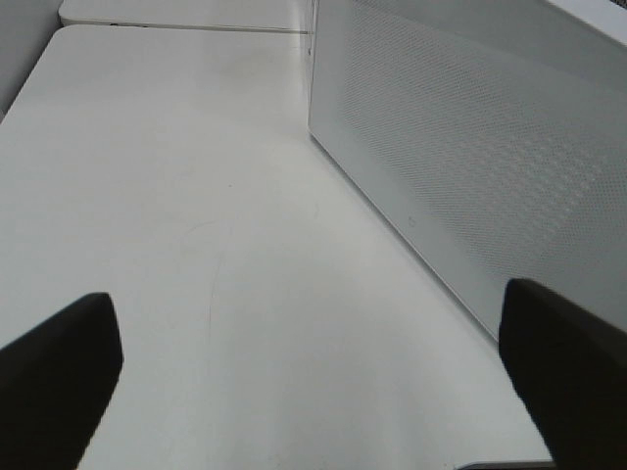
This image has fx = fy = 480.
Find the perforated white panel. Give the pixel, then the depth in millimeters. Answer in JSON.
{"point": [470, 147], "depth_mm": 337}
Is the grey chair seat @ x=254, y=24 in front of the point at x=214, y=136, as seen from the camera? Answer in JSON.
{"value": null}
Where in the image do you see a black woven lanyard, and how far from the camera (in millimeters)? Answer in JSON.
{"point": null, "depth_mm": null}
